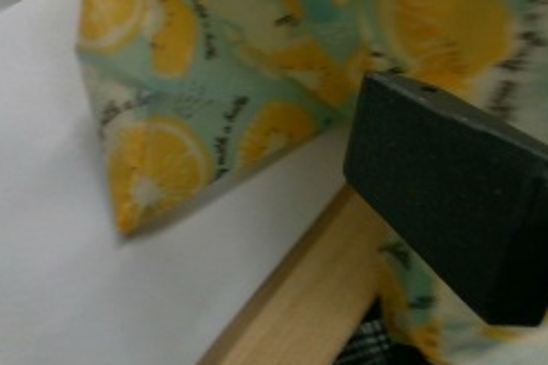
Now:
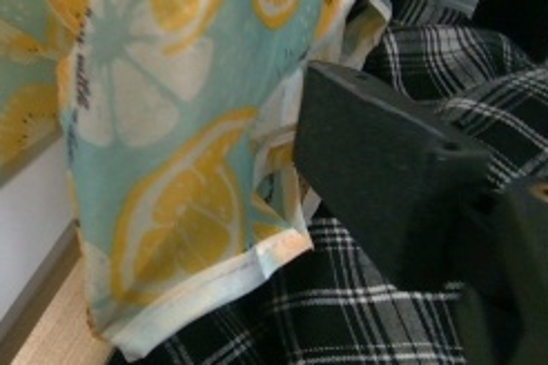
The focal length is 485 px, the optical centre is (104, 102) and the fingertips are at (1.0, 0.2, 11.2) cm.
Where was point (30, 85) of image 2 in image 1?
[277, 100]
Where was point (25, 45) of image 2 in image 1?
[284, 61]
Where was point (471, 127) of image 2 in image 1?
out of view
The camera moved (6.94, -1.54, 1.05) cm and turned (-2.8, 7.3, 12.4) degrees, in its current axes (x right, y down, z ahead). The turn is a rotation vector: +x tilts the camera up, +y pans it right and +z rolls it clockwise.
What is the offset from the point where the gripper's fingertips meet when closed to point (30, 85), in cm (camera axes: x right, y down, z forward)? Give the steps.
Same point in image 1: (277, 100)
Lens distortion: small
Corrected for the turn = (277, 100) rotated by (2.8, -7.3, -12.4) degrees = (204, 48)
Parallax in x = 204 - 30 = 174 px
Pixels from centre = 204 - 104 = 100 px
Depth = (focal length × move right - pixels from centre × move ahead) / parallax = (485 × 6.94 - 100 × 1.05) / 174 = (3365.9 - 105) / 174 = 3260.9 / 174 = 18.7 cm
Right of the camera = (x - centre x) × depth / focal length = (30 - 104) × 18.7 / 485 = -2.9 cm
Down from the camera = (y - centre y) × depth / focal length = (85 - 102) × 18.7 / 485 = -0.7 cm
From the fingertips = (right, down, depth) - fingertips = (-2.9, -0.7, 18.7) - (1.0, 0.2, 11.2) = (-3.9, -0.9, 7.5) cm
Would closing now pinch that exact spot? no
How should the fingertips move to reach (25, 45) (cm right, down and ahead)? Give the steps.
Same point in image 1: (284, 61)
Lens distortion: small
Corrected for the turn = (284, 61) rotated by (2.8, -7.3, -12.4) degrees = (203, 9)
Parallax in x = 203 - 25 = 178 px
Pixels from centre = 203 - 104 = 99 px
Depth = (focal length × move right - pixels from centre × move ahead) / parallax = (485 × 6.94 - 99 × 1.05) / 178 = (3365.9 - 103.95) / 178 = 3261.95 / 178 = 18.3 cm
Right of the camera = (x - centre x) × depth / focal length = (25 - 104) × 18.3 / 485 = -3.0 cm
Down from the camera = (y - centre y) × depth / focal length = (45 - 102) × 18.3 / 485 = -2.2 cm
From the fingertips = (right, down, depth) - fingertips = (-3.0, -2.2, 18.3) - (1.0, 0.2, 11.2) = (-4.0, -2.4, 7.1) cm
Would closing now pinch that exact spot? no
